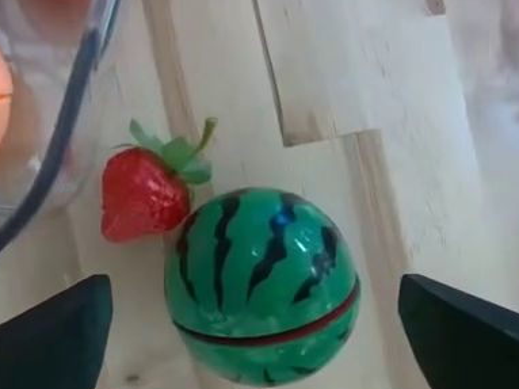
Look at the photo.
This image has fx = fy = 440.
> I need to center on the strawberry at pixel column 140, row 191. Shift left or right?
left
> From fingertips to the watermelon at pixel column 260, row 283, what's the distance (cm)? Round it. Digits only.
1
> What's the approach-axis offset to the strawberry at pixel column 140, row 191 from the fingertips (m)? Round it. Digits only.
0.04
